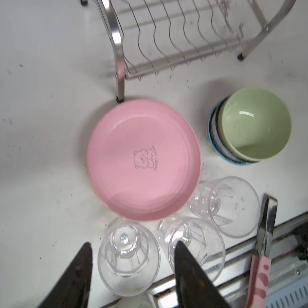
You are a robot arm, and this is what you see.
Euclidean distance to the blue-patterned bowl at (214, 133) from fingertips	26.3 centimetres
